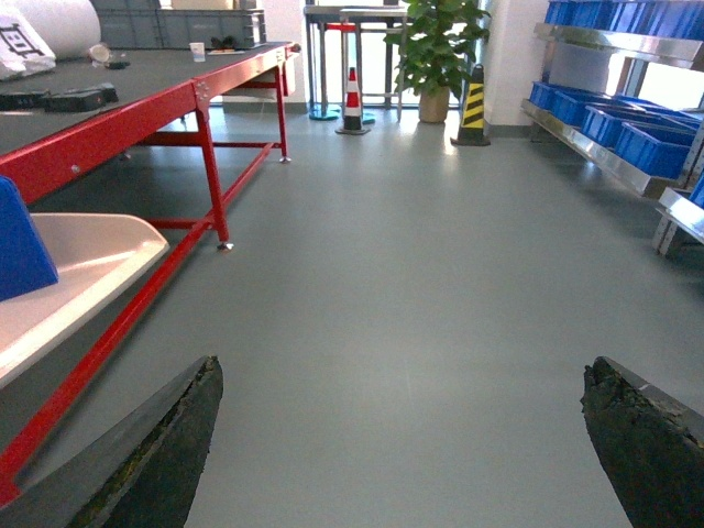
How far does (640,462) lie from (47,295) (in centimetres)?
35.1

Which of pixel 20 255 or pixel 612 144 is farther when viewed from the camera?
pixel 612 144

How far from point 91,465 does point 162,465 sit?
0.038 ft

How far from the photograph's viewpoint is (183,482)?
0.271ft

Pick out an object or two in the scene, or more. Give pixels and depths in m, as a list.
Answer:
- tray (77, 264): 0.336 m
- shelf (600, 154): 2.419 m

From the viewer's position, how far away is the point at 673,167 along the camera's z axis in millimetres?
2094

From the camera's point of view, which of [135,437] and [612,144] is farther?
[612,144]

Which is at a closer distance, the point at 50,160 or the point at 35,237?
the point at 35,237

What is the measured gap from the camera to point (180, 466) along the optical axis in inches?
3.20

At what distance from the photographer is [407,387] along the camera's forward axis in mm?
1429

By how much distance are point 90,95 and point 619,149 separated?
241.5cm

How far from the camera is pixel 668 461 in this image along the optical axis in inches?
2.89

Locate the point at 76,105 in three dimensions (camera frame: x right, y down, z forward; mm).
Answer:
(-817, -482, 1259)

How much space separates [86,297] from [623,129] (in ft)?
8.866

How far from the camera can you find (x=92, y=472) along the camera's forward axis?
0.213 ft

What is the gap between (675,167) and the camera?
2.094 meters

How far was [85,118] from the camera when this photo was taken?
1.202 meters

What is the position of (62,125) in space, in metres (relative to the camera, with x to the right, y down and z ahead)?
(-0.770, -0.379, 1.130)
